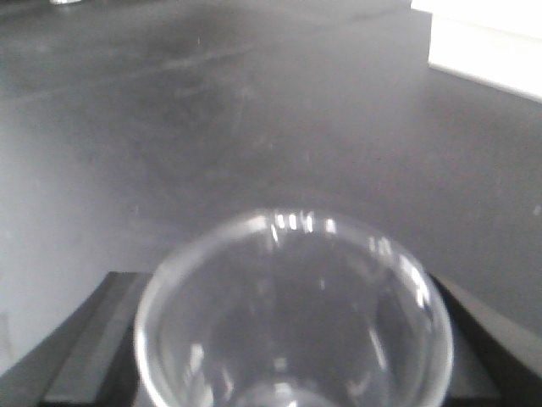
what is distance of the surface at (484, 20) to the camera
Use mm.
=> Depth: 311 mm.
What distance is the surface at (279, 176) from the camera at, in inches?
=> Maybe 9.6 in.
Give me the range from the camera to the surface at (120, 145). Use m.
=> The depth is 0.277 m.
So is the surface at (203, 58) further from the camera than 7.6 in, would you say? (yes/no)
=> yes
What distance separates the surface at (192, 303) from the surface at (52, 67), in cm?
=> About 37.8 cm, straight-line.
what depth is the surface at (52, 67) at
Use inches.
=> It's roughly 15.8 in from the lens.
